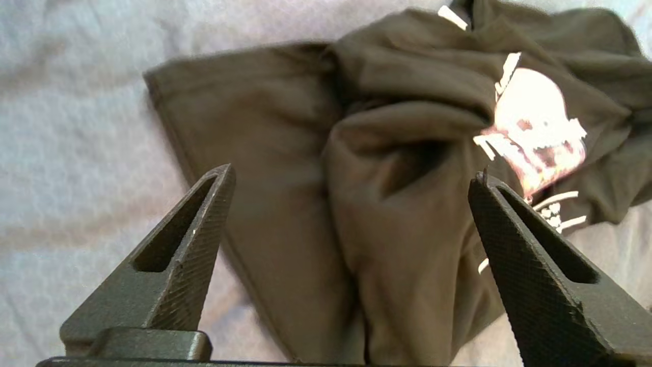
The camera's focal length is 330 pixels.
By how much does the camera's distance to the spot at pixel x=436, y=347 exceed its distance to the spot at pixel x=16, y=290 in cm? 6.3 centimetres
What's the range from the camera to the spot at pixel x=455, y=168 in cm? 21.9 centimetres
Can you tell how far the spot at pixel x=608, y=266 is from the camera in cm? 35.1 centimetres
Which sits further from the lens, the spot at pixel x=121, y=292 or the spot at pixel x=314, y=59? the spot at pixel x=314, y=59
